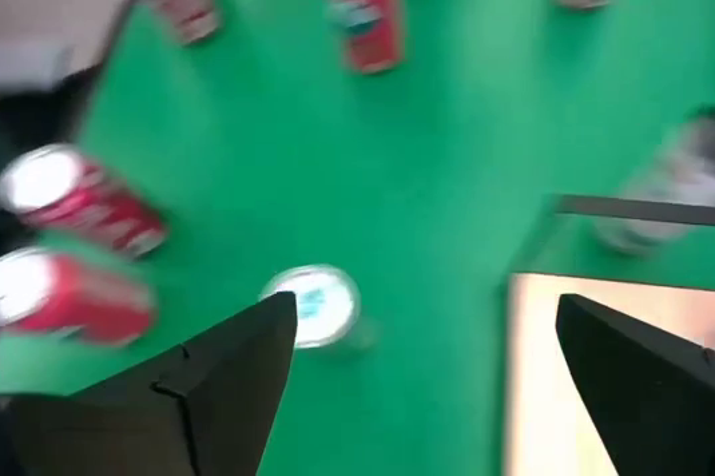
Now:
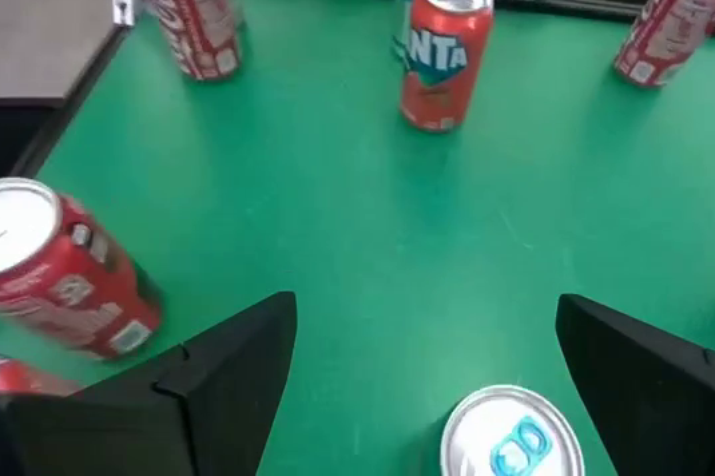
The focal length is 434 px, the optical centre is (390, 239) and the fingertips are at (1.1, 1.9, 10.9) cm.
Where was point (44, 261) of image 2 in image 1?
[73, 196]
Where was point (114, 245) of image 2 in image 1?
[126, 181]
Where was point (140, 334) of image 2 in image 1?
[153, 241]
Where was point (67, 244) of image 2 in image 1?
[86, 184]
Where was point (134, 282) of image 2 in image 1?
[141, 206]
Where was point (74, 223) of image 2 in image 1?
[89, 172]
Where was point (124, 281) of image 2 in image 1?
[133, 206]
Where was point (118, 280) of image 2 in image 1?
[127, 205]
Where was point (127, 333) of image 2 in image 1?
[140, 240]
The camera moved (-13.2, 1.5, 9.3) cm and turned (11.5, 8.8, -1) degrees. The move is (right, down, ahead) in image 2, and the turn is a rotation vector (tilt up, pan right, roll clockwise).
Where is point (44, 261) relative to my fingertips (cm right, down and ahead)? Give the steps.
Match in image 1: (73, 196)
Lens distortion: small
With the camera's turn undone = (73, 196) rotated by (-11.5, -8.8, 1) degrees = (-42, 277)
Shift in x = -42 - 44 = -86 px
Pixels from centre = -42 - 390 = -432 px
Depth = (focal length · move right - pixels from centre · move ahead) / shift = (434 · (-13.2) - (-432) · 9.3) / (-86) = (-5728.8 - (-4017.6)) / (-86) = -1711.2 / (-86) = 19.9 cm
Right of the camera ≈ -16.1 cm
Down from the camera ≈ 1.0 cm
From the fingertips = (right, down, depth) - fingertips = (-16.1, 1.0, 19.9) - (1.1, 1.9, 10.9) = (-17.2, -0.9, 9.0) cm
Between the fingers? no
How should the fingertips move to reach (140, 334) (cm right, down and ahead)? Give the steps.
Match in image 1: (153, 241)
Lens distortion: small
With the camera's turn undone = (153, 241) rotated by (-11.5, -8.8, 1) degrees = (50, 329)
Shift in x = 50 - 140 = -90 px
Pixels from centre = 50 - 390 = -340 px
Depth = (focal length · move right - pixels from centre · move ahead) / shift = (434 · (-13.2) - (-340) · 9.3) / (-90) = (-5728.8 - (-3162)) / (-90) = -2566.8 / (-90) = 28.5 cm
Right of the camera ≈ -16.5 cm
Down from the camera ≈ 6.4 cm
From the fingertips = (right, down, depth) - fingertips = (-16.5, 6.4, 28.5) - (1.1, 1.9, 10.9) = (-17.6, 4.5, 17.6) cm
Between the fingers? no
